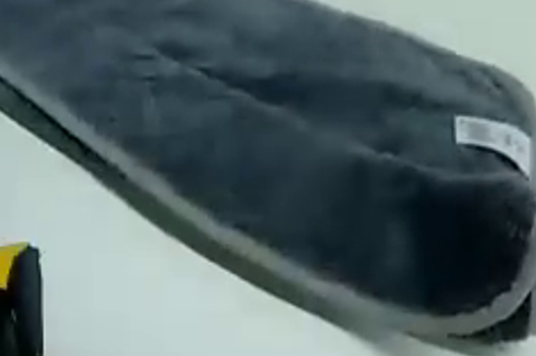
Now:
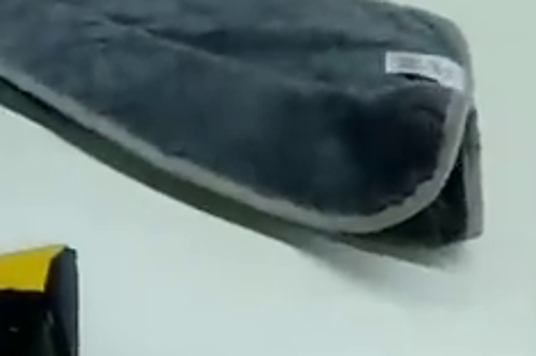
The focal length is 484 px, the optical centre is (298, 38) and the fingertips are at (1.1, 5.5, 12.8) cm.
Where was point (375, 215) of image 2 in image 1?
[444, 319]
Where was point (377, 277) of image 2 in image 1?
out of view
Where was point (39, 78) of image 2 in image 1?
[82, 116]
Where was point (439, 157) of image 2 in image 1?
[521, 268]
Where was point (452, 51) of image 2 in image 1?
[522, 117]
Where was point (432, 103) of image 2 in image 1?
[519, 209]
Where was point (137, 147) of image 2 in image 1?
[189, 212]
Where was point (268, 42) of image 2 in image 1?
[330, 94]
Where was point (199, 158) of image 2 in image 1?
[256, 232]
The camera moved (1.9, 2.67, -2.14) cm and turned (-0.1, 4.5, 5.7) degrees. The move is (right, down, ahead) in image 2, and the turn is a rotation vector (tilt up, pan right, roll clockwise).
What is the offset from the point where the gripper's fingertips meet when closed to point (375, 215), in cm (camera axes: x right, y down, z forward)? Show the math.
Same point in image 1: (444, 319)
Lens distortion: too large to triangulate
Estimated depth: about 16.6 cm
Right of the camera: about 2.8 cm
Down from the camera: about 6.4 cm
From the fingertips = (right, down, depth) - fingertips = (2.8, 6.4, 16.6) - (1.1, 5.5, 12.8) = (1.7, 0.9, 3.8) cm
Between the fingers? no
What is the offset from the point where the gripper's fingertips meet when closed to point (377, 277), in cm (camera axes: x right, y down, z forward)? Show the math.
Same point in image 1: out of view, so can't triangulate
Estimated depth: about 17.5 cm
Right of the camera: about 3.2 cm
Down from the camera: about 9.5 cm
From the fingertips = (right, down, depth) - fingertips = (3.2, 9.5, 17.5) - (1.1, 5.5, 12.8) = (2.1, 4.0, 4.7) cm
Between the fingers? no
